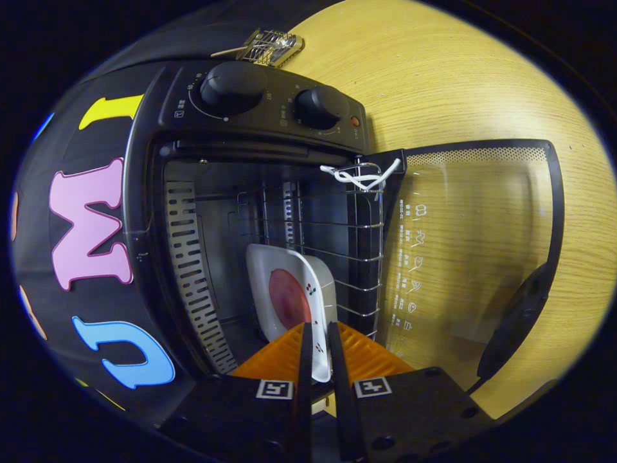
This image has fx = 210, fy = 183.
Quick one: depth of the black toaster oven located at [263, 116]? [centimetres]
10.0 centimetres or so.
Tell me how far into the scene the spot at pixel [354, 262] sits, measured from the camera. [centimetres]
Estimated at 16.0 centimetres.
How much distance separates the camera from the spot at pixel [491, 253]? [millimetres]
114 millimetres from the camera.
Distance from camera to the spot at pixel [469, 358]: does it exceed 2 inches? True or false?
true
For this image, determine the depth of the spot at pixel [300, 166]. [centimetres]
I'd say 13.9 centimetres.
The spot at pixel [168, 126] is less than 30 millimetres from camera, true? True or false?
false
